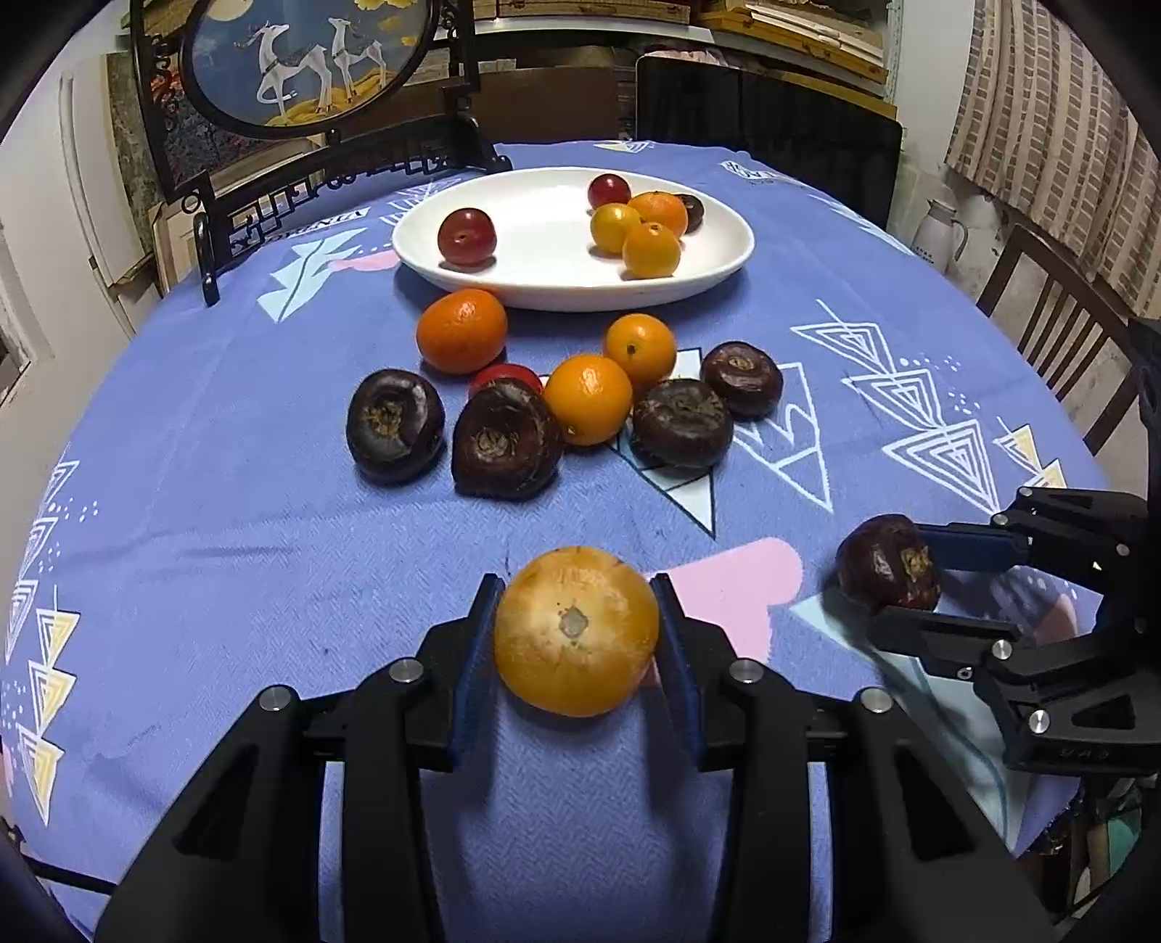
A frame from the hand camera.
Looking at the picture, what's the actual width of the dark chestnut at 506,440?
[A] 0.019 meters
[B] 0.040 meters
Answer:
[B] 0.040 meters
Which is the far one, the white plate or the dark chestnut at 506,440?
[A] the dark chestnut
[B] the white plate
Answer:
[B] the white plate
